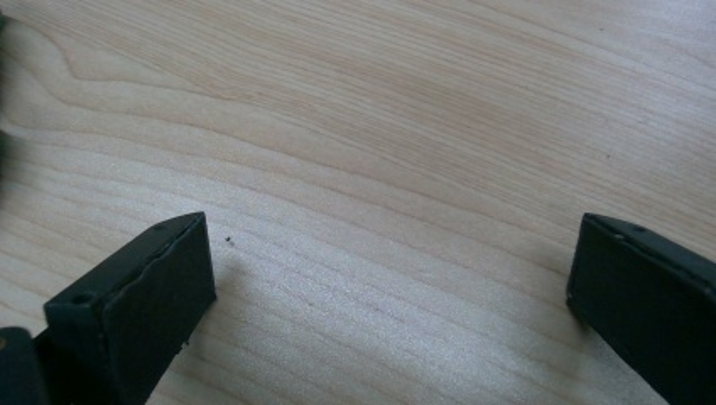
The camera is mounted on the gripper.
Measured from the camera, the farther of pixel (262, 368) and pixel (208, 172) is pixel (208, 172).
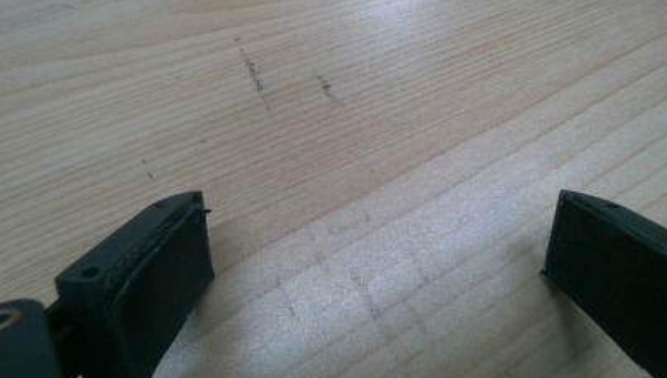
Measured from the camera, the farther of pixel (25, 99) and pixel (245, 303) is pixel (25, 99).
